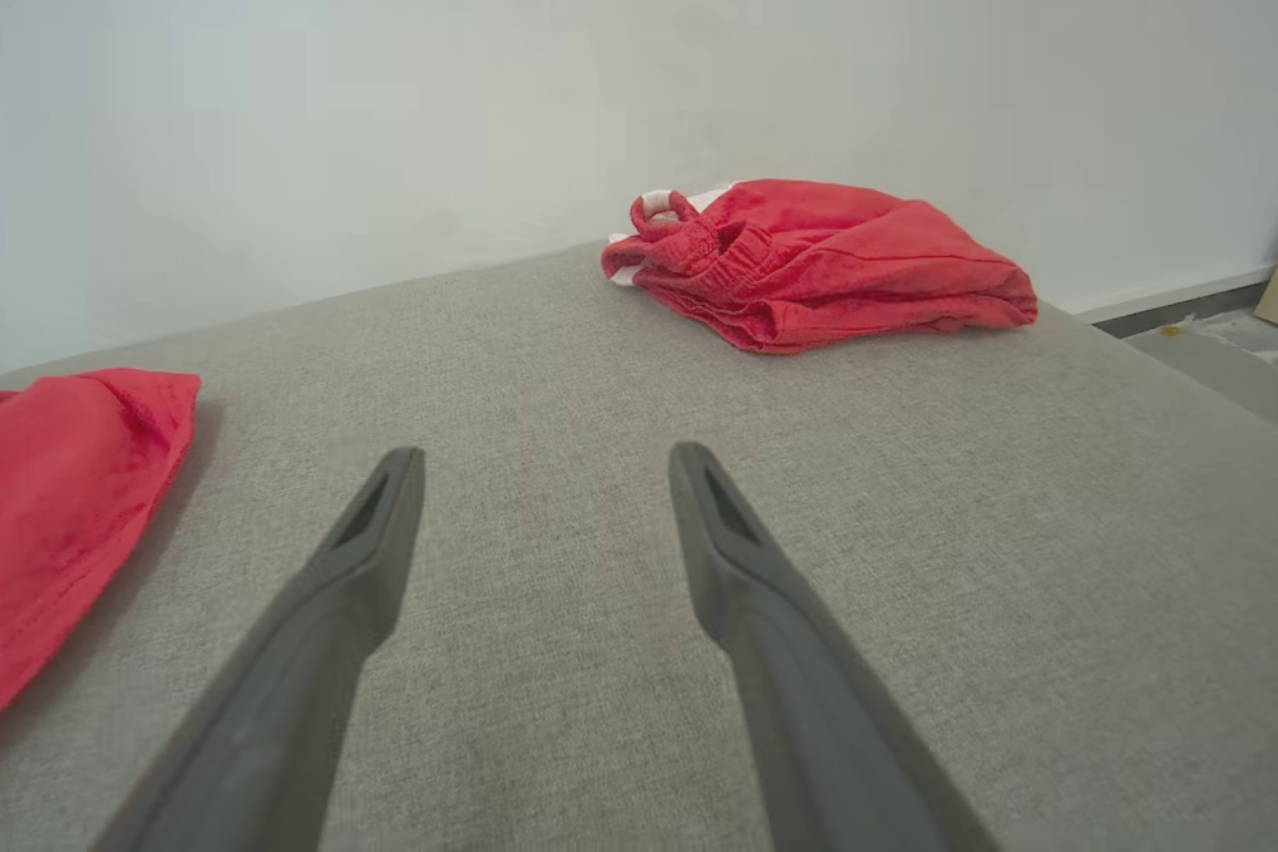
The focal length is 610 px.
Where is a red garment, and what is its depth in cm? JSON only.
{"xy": [804, 266], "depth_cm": 26.5}
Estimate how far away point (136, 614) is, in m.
0.196
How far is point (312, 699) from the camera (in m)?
0.067
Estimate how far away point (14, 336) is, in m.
0.535
